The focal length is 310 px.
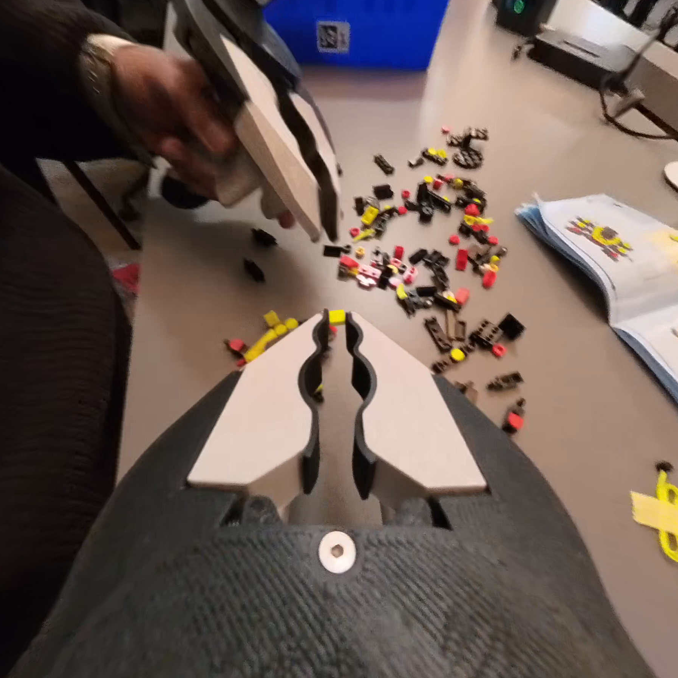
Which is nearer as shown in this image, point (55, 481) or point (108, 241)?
point (55, 481)

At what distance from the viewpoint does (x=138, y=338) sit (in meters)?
0.21

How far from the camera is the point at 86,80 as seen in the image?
0.20 m

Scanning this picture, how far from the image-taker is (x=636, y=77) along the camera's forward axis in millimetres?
430

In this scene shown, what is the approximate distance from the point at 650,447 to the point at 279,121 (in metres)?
0.28

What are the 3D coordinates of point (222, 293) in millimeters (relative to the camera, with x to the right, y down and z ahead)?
(-90, -35, 235)

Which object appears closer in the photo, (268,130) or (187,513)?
(187,513)

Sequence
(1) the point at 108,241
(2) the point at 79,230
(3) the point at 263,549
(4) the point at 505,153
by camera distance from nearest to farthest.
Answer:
1. (3) the point at 263,549
2. (2) the point at 79,230
3. (4) the point at 505,153
4. (1) the point at 108,241

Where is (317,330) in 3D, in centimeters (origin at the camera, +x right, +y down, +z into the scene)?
(-0.9, -0.3, 11.7)

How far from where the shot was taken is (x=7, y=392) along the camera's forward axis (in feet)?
0.49

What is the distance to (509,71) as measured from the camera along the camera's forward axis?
1.410 feet

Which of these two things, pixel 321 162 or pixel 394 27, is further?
pixel 394 27

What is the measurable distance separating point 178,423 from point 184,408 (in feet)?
0.43

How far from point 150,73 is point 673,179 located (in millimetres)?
472

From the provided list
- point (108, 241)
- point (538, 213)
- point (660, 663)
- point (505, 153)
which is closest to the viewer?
point (660, 663)

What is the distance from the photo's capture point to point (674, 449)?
188 millimetres

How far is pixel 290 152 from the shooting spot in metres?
0.15

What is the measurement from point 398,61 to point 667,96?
1.176 ft

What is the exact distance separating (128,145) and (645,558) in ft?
1.37

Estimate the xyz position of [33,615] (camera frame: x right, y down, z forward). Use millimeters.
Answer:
(-135, 122, 134)

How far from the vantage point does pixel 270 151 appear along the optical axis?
0.477 feet

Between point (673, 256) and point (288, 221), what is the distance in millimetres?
296

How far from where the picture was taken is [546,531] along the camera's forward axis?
0.184 ft
